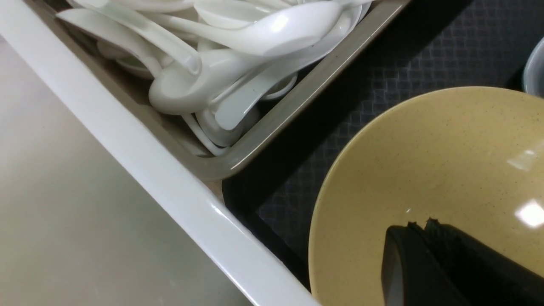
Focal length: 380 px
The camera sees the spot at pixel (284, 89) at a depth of 27.3 centimetres.
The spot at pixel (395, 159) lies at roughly 26.3 centimetres from the camera.
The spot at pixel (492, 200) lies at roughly 28.1 centimetres from the camera.
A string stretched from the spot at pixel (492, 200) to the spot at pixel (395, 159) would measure 8.3 centimetres.
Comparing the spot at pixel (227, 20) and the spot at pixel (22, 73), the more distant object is the spot at pixel (22, 73).
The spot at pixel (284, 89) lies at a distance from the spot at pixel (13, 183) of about 23.9 centimetres.
